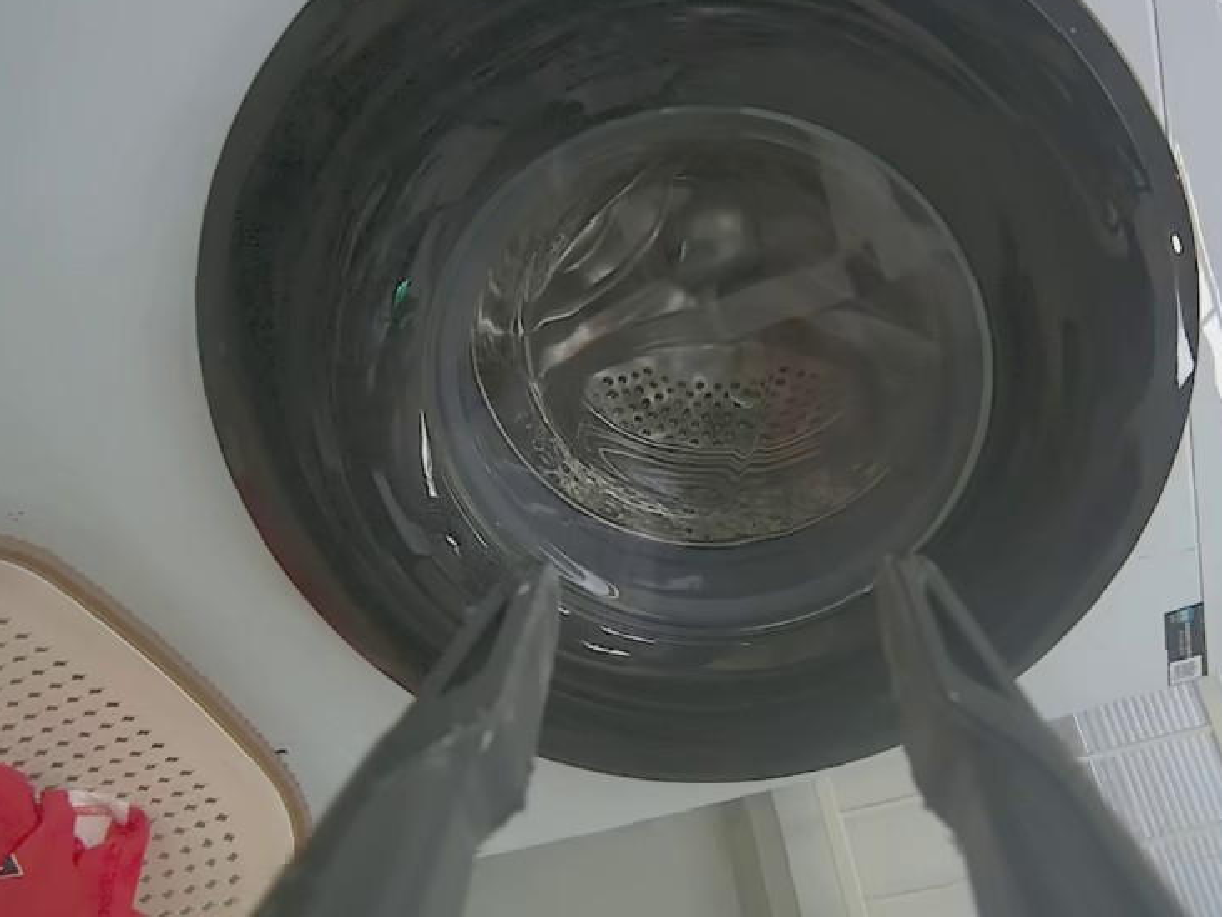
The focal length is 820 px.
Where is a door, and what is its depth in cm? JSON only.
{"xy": [705, 57], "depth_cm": 35.6}
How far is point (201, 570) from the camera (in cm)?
50.9
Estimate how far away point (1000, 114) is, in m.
0.353
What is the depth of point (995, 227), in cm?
38.9
